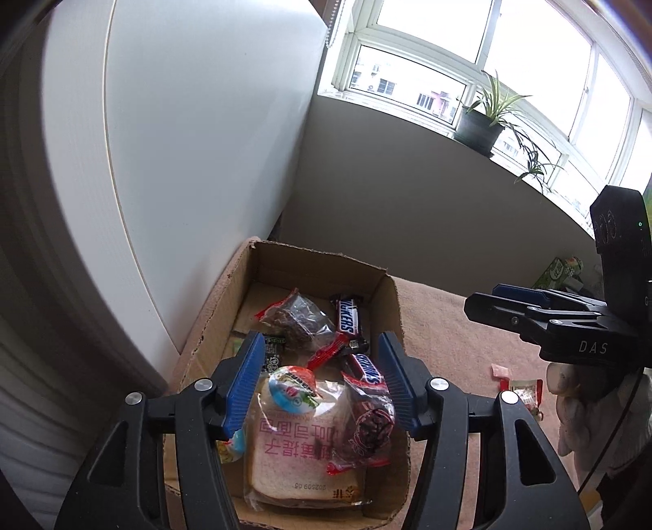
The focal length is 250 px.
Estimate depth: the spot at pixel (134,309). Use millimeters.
About 134 mm
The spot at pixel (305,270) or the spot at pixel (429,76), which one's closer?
The spot at pixel (305,270)
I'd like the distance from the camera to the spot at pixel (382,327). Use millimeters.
About 265 mm
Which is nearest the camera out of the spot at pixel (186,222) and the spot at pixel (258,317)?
The spot at pixel (186,222)
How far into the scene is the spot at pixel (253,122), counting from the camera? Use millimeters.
About 269 mm
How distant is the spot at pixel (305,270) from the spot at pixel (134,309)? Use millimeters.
About 193 mm
